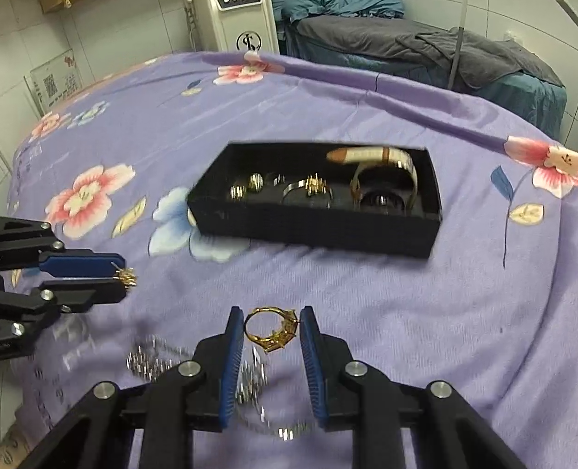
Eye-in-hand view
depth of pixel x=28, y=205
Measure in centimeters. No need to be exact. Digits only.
33
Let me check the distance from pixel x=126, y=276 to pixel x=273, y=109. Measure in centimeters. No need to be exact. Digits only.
35
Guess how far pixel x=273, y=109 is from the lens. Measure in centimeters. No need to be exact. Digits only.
42
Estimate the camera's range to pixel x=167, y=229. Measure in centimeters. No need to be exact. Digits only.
26
